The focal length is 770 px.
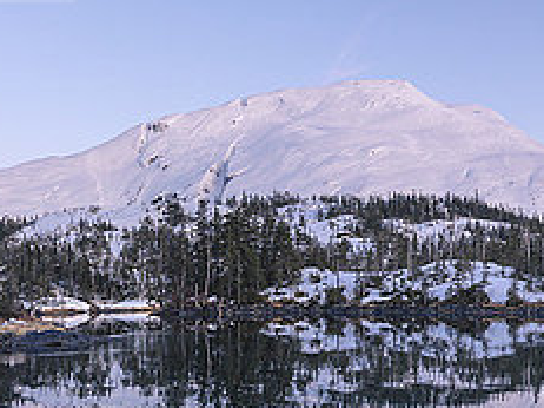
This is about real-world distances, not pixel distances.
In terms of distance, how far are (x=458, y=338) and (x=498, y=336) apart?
275 inches

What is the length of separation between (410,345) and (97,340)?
1093 inches

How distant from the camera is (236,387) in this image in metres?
36.4

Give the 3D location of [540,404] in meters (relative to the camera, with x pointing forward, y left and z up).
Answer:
(29.73, -10.78, -8.11)

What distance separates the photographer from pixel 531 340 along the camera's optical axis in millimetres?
67867

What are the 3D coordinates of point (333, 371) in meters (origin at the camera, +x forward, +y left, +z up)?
(42.95, -3.51, -9.25)

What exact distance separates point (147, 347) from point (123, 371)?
59.9ft

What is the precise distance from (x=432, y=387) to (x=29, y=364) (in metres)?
27.1

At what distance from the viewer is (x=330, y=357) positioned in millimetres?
51877

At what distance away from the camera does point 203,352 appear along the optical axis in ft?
188

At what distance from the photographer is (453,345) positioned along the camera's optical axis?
2454 inches

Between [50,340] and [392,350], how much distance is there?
95.6 feet

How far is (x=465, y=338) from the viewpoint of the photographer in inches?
2820

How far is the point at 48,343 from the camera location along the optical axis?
67767mm

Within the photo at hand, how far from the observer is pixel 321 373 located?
4167 centimetres

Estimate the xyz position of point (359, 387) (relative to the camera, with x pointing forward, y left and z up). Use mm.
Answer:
(35863, -4130, -8543)

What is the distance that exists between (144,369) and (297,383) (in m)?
12.6

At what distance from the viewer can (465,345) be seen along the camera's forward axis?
205ft
